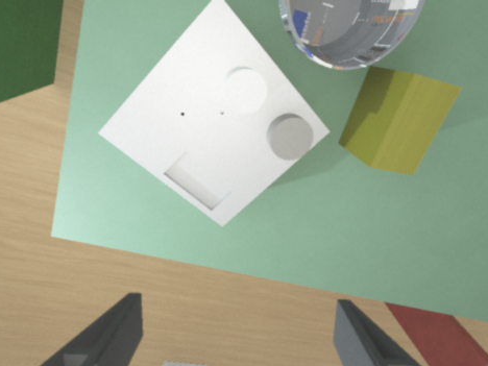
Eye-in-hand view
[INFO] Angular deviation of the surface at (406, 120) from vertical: 90 deg
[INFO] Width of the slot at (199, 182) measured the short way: 0.042 m
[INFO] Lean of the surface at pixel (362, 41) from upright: 13 deg
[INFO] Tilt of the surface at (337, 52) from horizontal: 75 deg
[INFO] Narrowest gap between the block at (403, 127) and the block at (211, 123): 0.056 m
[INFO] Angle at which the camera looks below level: 61 deg
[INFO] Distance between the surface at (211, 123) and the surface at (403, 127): 0.231 m
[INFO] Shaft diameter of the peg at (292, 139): 0.053 m
